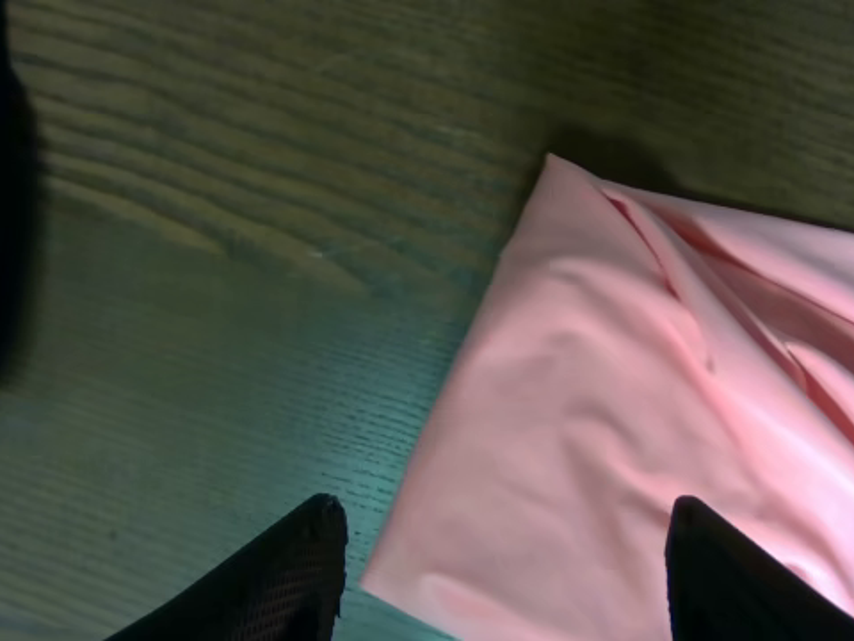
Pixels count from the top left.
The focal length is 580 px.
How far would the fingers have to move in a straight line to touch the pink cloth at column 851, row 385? About 17.8 cm.
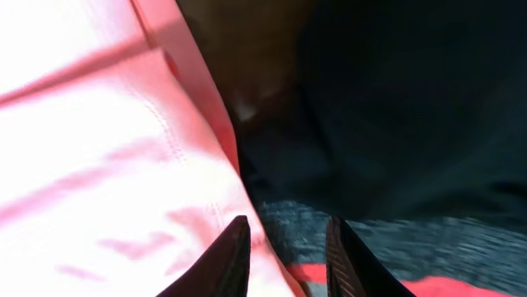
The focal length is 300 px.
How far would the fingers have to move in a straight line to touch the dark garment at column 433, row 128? About 6.9 cm.
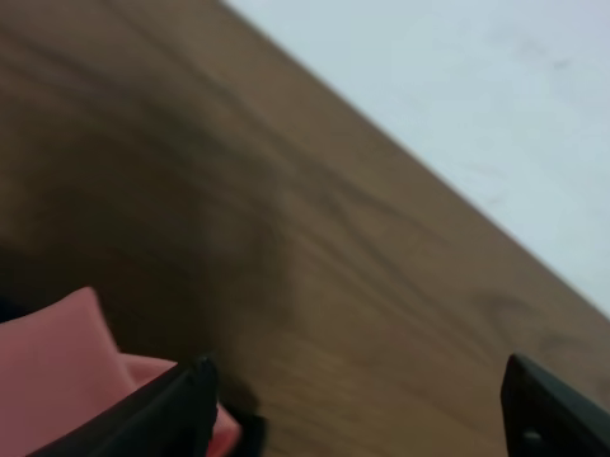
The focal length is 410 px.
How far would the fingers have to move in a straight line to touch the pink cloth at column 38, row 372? About 14.4 cm.
